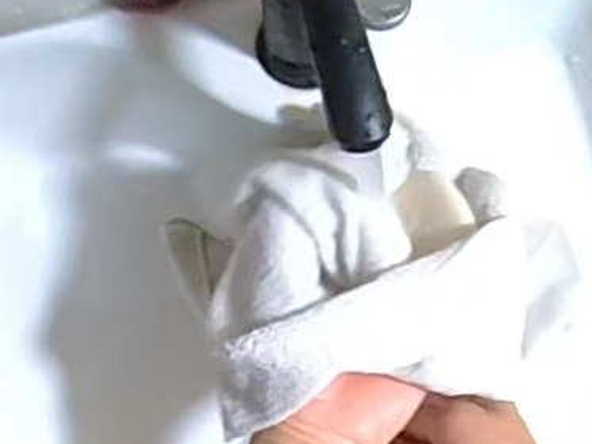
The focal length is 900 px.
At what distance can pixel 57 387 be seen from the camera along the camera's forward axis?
55.6 centimetres

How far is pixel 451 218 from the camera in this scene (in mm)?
438

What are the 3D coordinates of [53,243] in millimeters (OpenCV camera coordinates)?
(-151, 15, 584)

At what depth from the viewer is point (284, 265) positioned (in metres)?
0.41

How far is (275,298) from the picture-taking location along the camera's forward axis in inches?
16.01

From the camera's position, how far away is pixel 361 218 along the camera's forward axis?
41.8cm

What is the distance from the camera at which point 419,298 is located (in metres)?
0.41

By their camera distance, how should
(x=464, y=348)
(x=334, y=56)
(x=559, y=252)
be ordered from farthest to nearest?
1. (x=559, y=252)
2. (x=464, y=348)
3. (x=334, y=56)

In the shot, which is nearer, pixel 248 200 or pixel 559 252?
pixel 248 200

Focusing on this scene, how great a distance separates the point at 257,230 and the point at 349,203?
0.147ft

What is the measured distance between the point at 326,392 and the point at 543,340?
22.5 cm

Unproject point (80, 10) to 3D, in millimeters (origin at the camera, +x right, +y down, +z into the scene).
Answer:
(-117, -115, 522)

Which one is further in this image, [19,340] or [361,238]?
[19,340]

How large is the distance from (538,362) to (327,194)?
22.8 cm

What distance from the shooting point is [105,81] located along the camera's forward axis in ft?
1.86

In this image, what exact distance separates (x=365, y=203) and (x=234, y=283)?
73mm

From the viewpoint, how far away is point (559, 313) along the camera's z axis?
583 millimetres

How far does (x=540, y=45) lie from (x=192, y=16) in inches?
9.46

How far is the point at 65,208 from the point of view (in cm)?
58.9

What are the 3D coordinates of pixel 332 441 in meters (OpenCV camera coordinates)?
(0.016, 0.097, 0.394)

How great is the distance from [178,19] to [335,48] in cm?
16.6

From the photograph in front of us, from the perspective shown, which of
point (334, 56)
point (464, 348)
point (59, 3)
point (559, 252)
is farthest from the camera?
point (559, 252)
